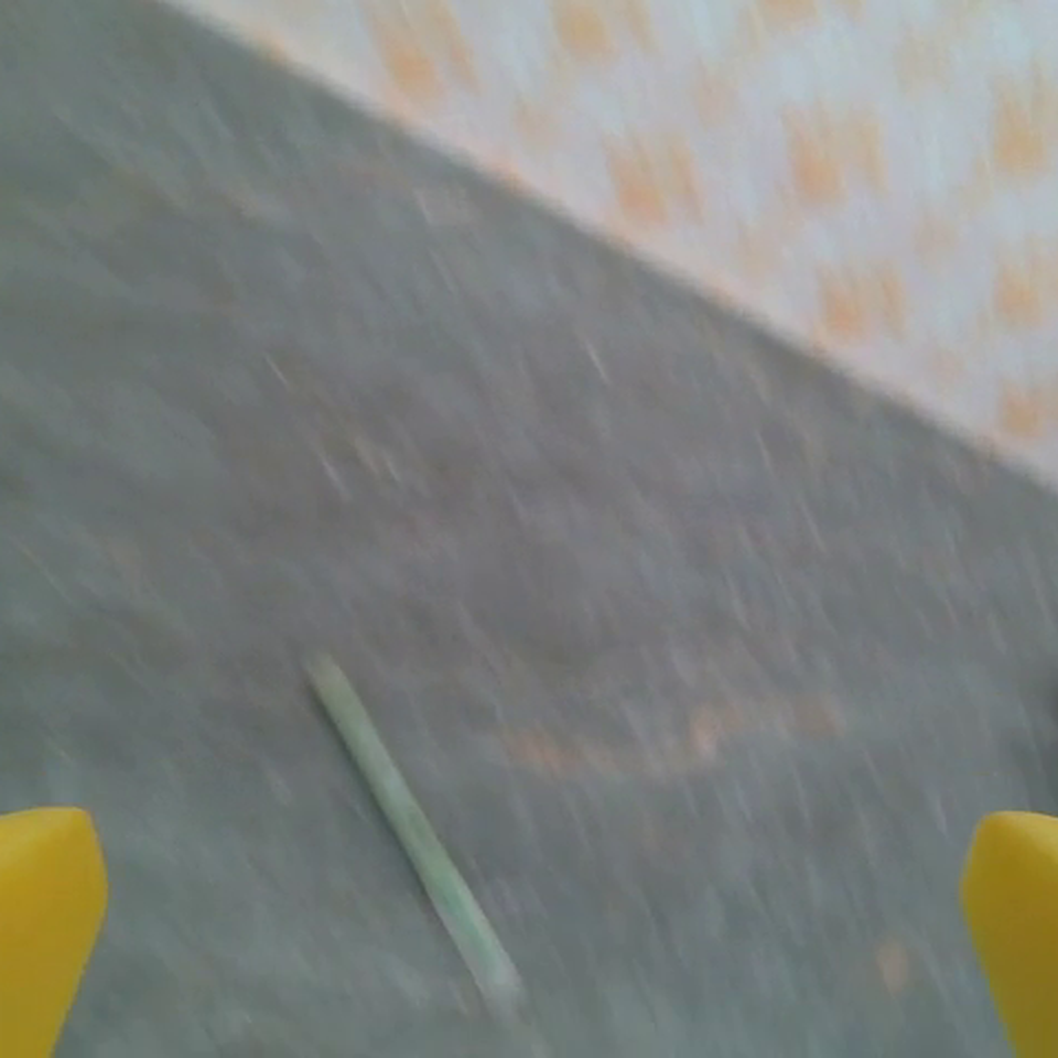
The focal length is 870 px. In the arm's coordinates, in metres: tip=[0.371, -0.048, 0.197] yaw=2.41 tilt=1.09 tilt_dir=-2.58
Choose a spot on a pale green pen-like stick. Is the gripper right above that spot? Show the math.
Pale green pen-like stick: pixel (490, 964)
Going straight down, the gripper lands at: (219, 990)
Error right in the picture ≈ 0.081 m
Error up in the picture ≈ 0.011 m
Picture right, in the arm's axes = (cos(yaw), sin(yaw)) = (cos(2.41), sin(2.41)) = (-0.744, 0.668)
Picture up, in the arm's axes = (-sin(yaw), cos(yaw)) = (-0.668, -0.744)
Move = error right × picture right + error up × picture up = 0.081 × (-0.744, 0.668) + 0.011 × (-0.668, -0.744) = (-0.068, 0.046) m
Target = tip + move = (0.371, -0.048) + (-0.068, 0.046) = (0.303, -0.002) m
Length of the move = √((-0.068)² + 0.046²) = 0.082 m
Lined up (within 0.02 m)? 0.082 ≥ 0.02, so no
